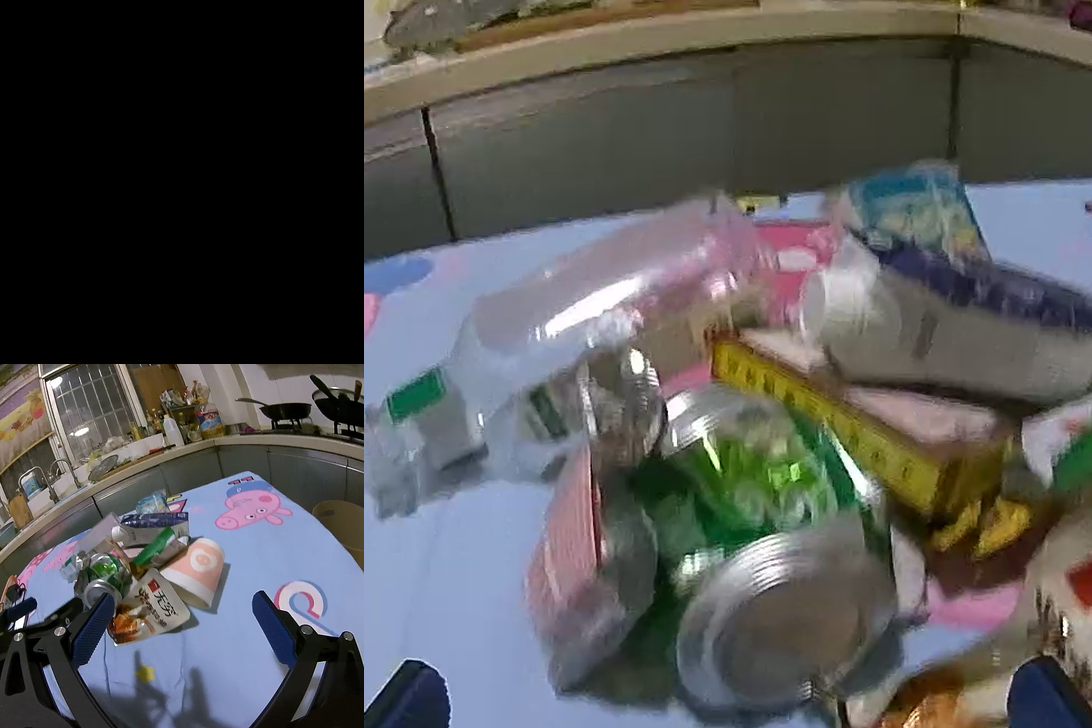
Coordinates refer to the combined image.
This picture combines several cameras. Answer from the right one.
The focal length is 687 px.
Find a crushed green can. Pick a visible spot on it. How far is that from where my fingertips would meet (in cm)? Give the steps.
Where the fingertips would meet: pixel (724, 645), depth ~ 13.1 cm
Crushed green can: pixel (770, 562), depth ~ 18.4 cm
Forward = object depth - fingertip depth = 18.4 - 13.1 = 5.3 cm
Right of the fingertips ~ 1.2 cm
Down from the fingertips ~ -0.9 cm
Distance = sqrt(forward**2 + right**2 + down**2) = sqrt(5.3**2 + 1.2**2 + (-0.9)**2) = 5.5 cm
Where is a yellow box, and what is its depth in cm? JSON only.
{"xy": [849, 427], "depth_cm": 24.1}
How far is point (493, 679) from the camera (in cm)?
22.4
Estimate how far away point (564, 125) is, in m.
0.710
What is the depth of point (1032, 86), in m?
0.789
